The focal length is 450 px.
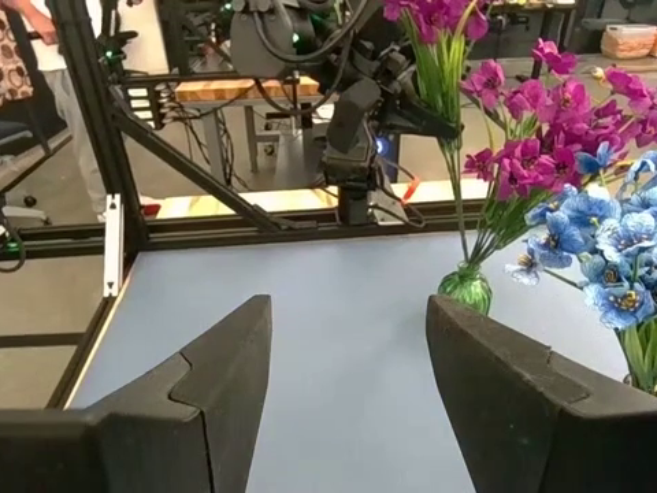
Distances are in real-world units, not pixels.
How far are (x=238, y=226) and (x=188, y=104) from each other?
1147 millimetres

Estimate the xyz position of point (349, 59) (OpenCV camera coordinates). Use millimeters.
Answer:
(20, -177, 417)

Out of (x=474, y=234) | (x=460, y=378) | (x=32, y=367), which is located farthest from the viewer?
(x=32, y=367)

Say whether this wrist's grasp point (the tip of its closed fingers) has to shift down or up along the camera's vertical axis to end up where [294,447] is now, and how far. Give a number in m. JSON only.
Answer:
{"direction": "down", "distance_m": 0.177}

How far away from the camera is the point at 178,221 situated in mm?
759

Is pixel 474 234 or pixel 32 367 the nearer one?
pixel 474 234

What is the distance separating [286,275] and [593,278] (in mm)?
460

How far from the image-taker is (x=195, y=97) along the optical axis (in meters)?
1.664

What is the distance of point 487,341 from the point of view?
0.263 ft

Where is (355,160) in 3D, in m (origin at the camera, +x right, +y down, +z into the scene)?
(0.039, -0.127, 0.655)

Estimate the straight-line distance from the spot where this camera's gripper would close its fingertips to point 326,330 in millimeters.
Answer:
458

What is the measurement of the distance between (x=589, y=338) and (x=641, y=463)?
1.859 ft

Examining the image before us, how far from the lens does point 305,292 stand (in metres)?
0.621

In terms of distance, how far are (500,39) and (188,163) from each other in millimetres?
4372

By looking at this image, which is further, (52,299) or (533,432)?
(52,299)

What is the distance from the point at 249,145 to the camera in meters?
2.799

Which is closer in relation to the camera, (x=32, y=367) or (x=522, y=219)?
(x=522, y=219)

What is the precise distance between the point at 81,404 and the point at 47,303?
5.815 feet

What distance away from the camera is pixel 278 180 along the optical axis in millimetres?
2597

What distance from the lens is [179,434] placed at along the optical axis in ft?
0.157

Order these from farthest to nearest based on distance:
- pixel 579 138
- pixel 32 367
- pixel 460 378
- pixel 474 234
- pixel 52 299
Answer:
1. pixel 52 299
2. pixel 32 367
3. pixel 474 234
4. pixel 579 138
5. pixel 460 378

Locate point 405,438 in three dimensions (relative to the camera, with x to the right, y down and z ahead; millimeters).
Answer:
(75, 187, 434)

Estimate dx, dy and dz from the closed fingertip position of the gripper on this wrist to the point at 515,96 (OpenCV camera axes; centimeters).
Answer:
(13.6, -13.3, 23.3)

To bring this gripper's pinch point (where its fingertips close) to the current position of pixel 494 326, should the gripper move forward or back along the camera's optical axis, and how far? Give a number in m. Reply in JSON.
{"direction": "back", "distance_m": 0.023}

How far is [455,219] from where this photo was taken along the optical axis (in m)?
0.737

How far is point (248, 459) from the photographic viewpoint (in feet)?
0.272

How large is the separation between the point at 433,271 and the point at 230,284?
0.295 meters
